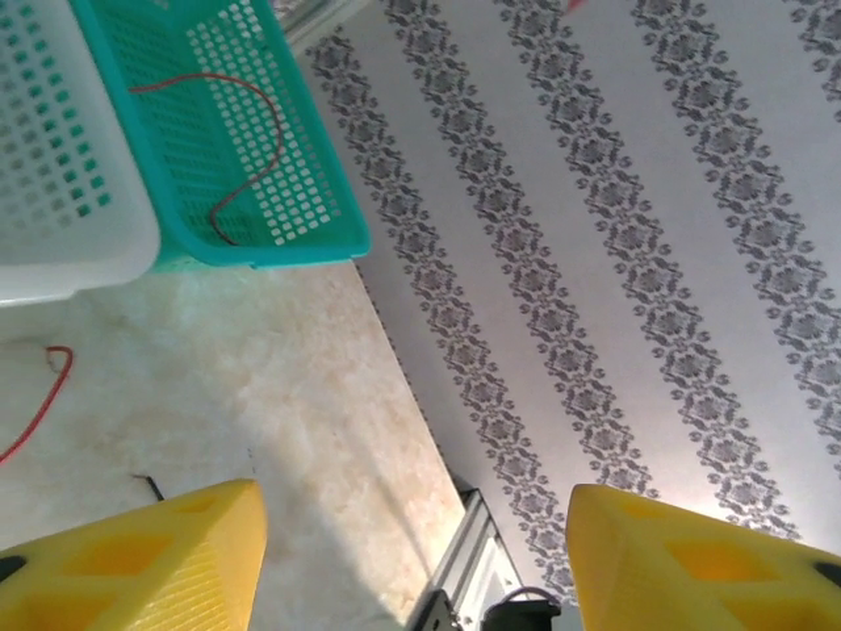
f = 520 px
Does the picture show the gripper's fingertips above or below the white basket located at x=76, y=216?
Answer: The gripper's fingertips appear below the white basket located at x=76, y=216 in the picture.
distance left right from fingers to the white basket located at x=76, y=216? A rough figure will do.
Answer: 19 cm to the left, approximately.
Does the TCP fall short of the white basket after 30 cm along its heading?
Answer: no
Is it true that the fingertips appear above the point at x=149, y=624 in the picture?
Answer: Yes.
